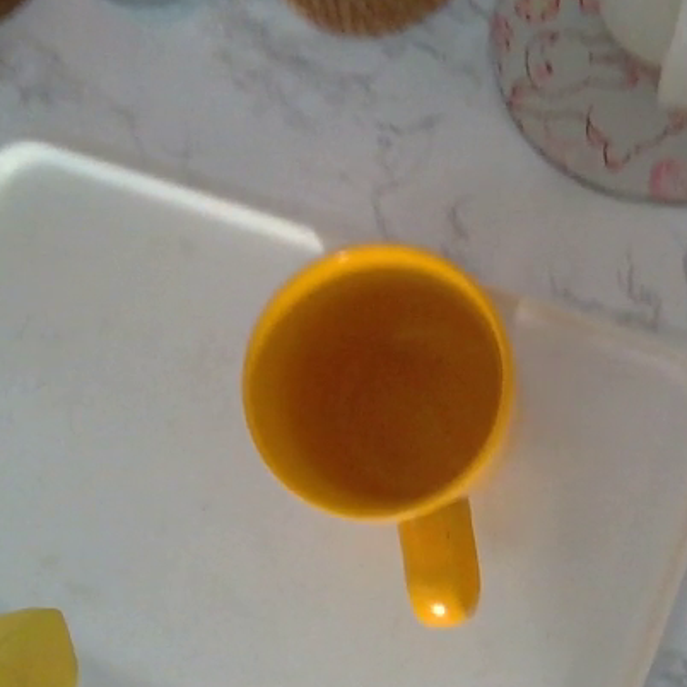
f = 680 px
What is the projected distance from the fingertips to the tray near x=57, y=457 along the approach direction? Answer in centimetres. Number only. 20.8
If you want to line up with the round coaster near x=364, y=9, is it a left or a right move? left
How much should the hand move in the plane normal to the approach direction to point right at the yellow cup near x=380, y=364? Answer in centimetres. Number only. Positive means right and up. -0.9, -3.9
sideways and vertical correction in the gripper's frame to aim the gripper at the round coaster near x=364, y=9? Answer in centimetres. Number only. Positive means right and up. -1.9, 10.3
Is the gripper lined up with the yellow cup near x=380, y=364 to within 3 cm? No
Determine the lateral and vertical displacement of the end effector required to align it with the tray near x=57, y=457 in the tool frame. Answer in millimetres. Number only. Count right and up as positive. -167, -94
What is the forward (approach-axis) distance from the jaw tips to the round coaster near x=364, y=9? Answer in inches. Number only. 11.7
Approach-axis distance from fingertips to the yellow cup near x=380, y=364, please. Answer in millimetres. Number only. 194
